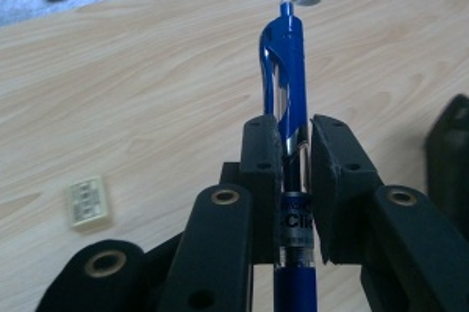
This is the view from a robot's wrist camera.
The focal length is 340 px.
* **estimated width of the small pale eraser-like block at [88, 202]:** 0.025 meters
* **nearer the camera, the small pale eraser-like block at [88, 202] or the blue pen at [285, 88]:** the blue pen
